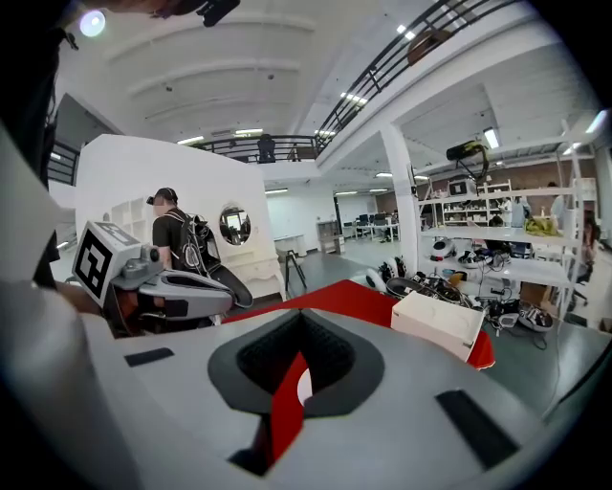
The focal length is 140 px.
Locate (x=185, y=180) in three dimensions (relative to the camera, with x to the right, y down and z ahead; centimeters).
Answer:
(-150.6, -77.6, 143.3)

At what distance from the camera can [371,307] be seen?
52.5cm

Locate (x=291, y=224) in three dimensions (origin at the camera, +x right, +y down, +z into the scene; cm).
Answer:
(-52.0, -63.1, 510.4)

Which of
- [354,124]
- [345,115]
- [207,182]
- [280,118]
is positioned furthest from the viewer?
[280,118]

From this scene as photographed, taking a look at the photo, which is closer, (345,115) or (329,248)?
(345,115)

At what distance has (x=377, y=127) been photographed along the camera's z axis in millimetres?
1803

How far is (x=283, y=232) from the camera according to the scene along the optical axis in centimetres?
507.2

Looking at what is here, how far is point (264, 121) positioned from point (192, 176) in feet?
19.48

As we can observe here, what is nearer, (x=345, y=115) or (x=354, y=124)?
(x=354, y=124)

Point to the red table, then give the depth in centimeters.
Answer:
(335, 298), 66.0 centimeters

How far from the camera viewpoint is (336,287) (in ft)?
2.51

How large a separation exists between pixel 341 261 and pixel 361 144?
110.50 inches

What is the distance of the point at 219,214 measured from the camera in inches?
67.59

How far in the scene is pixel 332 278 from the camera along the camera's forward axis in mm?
2858

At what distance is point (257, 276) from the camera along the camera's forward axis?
1784 millimetres

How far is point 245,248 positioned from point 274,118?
6462mm

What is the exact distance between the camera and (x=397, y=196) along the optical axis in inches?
74.78

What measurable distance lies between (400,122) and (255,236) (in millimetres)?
2712
